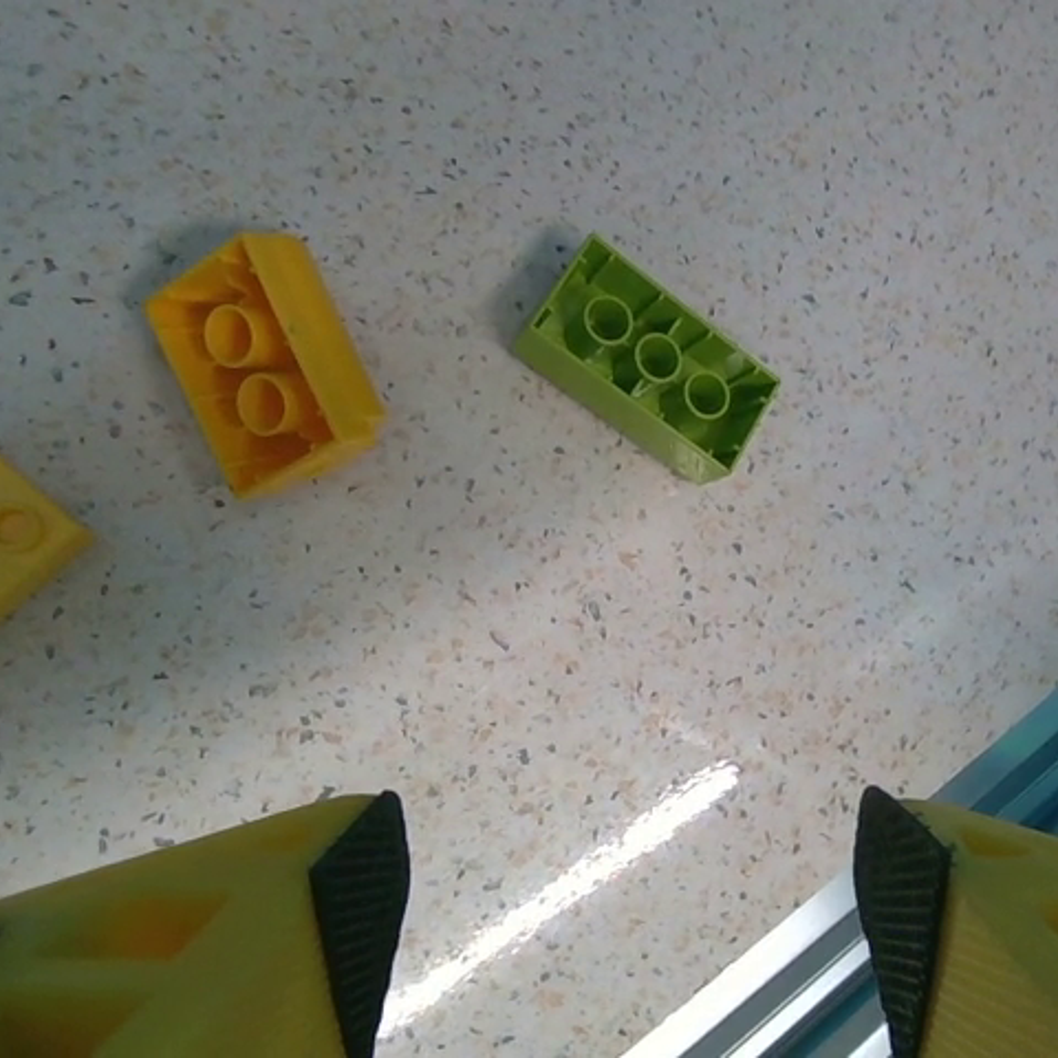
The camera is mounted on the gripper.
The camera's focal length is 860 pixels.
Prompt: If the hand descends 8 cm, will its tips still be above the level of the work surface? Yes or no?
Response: yes

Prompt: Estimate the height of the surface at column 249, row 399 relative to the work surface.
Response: about 2.3 cm

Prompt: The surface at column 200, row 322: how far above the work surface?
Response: about 1.7 cm

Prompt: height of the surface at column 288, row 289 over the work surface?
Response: about 3.2 cm

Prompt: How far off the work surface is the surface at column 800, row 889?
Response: about 0.0 cm

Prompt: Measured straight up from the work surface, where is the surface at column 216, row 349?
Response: about 2.2 cm

